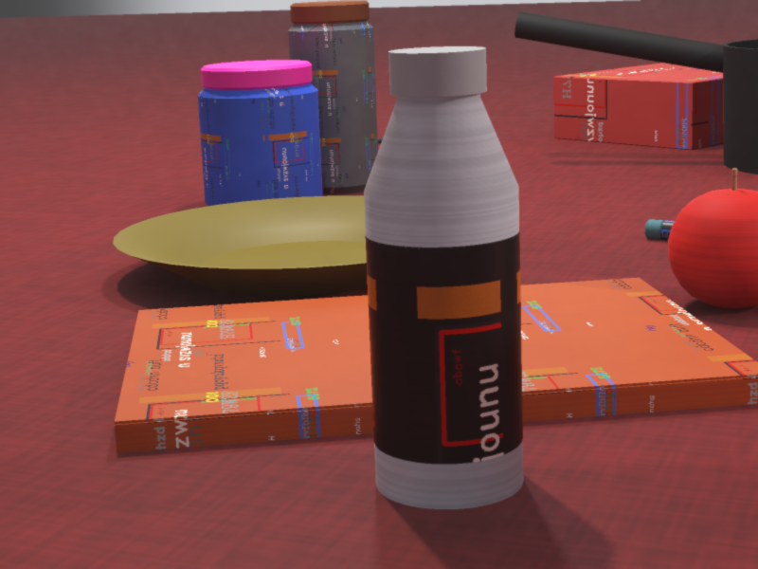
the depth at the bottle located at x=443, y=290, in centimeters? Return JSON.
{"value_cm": 41.2}
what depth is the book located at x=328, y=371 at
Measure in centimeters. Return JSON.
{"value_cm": 54.0}
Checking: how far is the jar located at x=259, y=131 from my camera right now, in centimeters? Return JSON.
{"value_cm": 93.6}
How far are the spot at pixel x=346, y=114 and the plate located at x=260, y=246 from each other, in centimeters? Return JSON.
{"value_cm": 21.9}
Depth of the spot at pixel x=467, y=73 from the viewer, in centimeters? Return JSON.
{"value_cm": 40.9}
